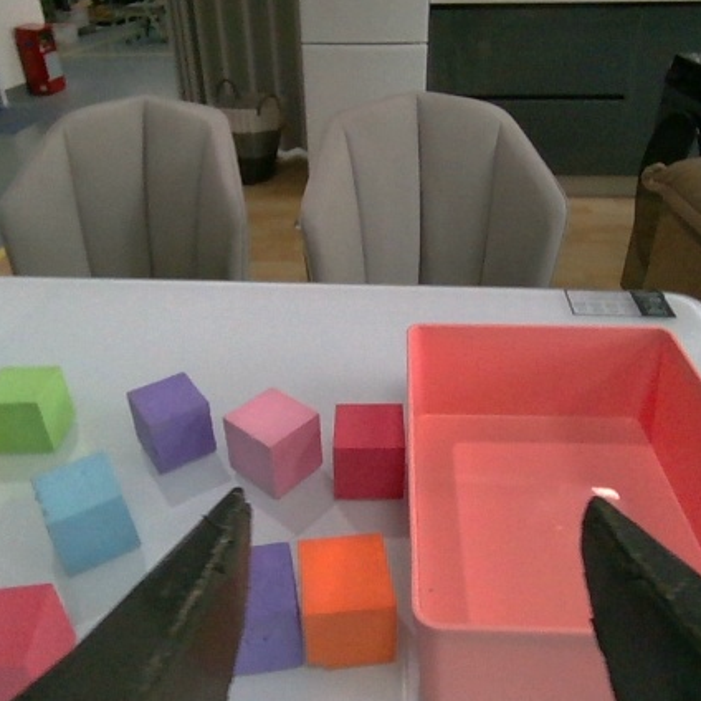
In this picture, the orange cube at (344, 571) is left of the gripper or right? left
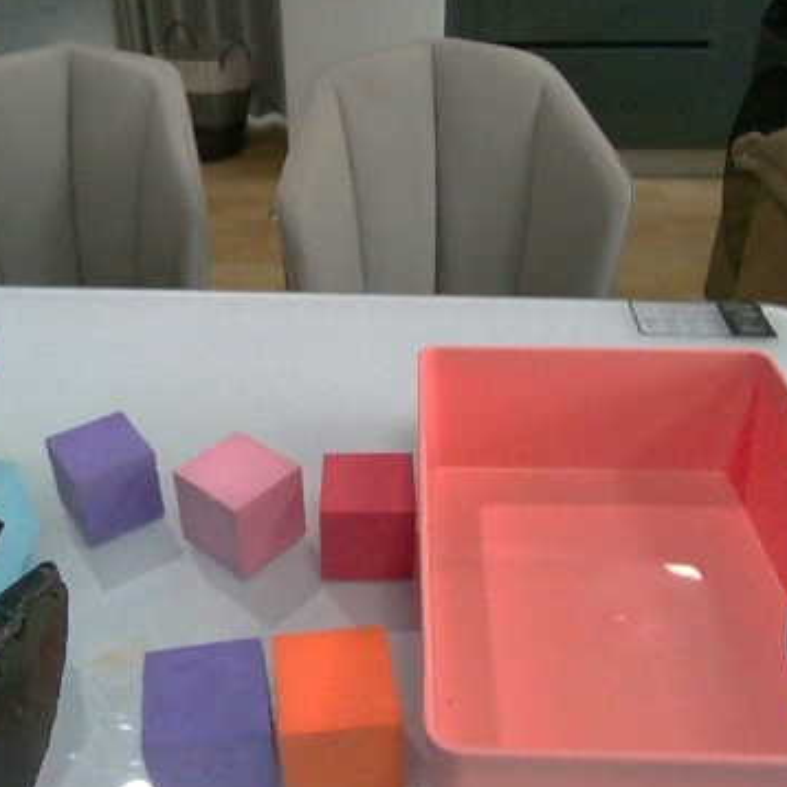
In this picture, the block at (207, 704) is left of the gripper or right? left
